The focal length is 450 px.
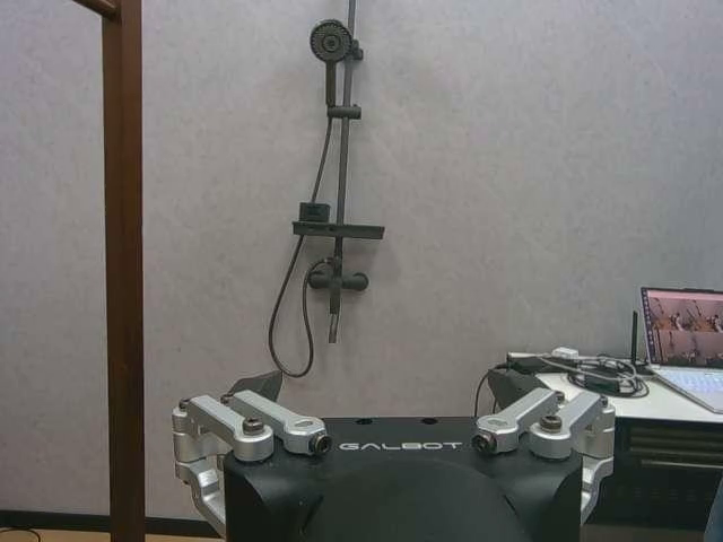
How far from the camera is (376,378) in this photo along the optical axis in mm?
1510

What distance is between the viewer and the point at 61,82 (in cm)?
142.4

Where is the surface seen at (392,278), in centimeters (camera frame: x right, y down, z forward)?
(9.4, 0.2, 147.6)

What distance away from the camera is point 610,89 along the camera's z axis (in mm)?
1407

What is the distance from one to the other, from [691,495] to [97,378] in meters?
1.75

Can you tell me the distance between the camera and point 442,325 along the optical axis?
149.0 cm

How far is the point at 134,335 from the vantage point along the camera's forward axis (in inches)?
27.22

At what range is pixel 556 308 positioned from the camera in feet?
4.86

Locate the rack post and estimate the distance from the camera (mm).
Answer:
(122,283), 672 mm

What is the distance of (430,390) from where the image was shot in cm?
151.2

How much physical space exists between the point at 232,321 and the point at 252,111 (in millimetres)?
689

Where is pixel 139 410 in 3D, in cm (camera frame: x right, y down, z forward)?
(-35.9, 21.2, 70.8)

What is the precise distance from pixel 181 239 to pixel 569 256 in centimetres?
128.2

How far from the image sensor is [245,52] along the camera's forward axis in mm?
1407

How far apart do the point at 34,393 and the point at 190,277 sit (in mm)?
694
